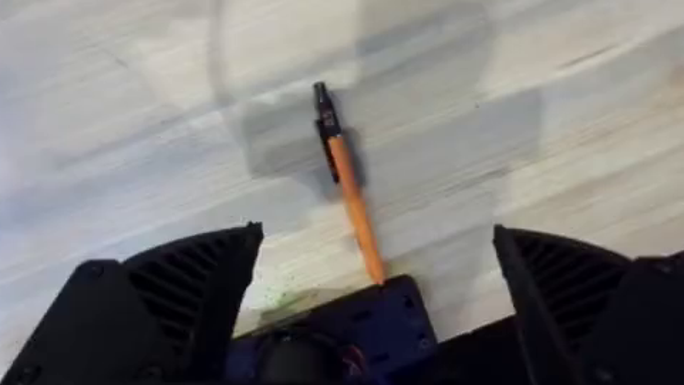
<question>Of the surface at (435, 284) and the surface at (265, 95), which sits deeper in the scene?</question>
<answer>the surface at (435, 284)</answer>
<question>Where along the depth axis is the pen @ (347, 186), counting from the camera? Roughly is fine.</question>
<answer>14 inches</answer>
<question>I'd like to know the distance between the surface at (332, 142) and the surface at (681, 192). Roughly is fine.</question>
<answer>11 inches</answer>
<question>So how far away from us is the surface at (223, 129) in this picture? Roughly is fine.</question>
<answer>13 inches</answer>
<question>I want to know how far the surface at (332, 142) is from the camera. Roughly is fine.</question>
<answer>13 inches</answer>
